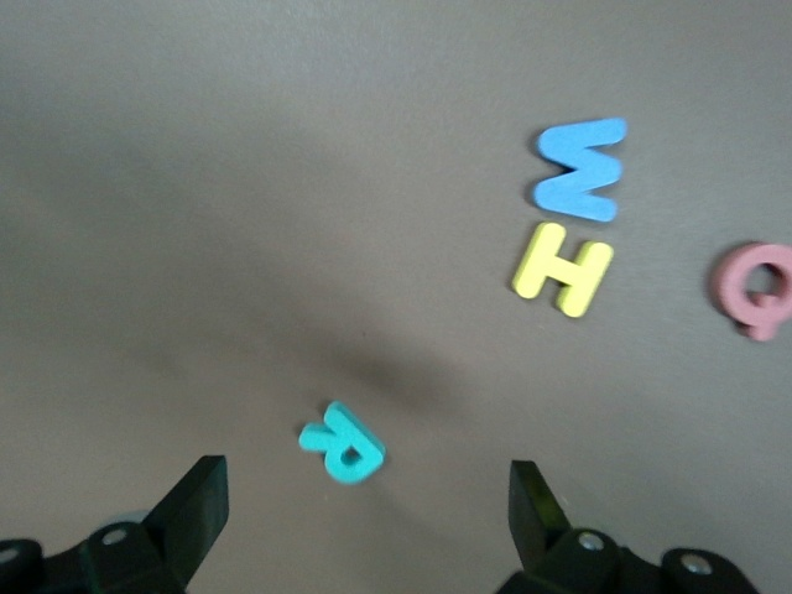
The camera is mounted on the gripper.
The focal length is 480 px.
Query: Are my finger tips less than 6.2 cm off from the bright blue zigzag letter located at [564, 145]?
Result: no
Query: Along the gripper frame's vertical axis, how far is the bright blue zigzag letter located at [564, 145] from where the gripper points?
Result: up by 12.0 cm
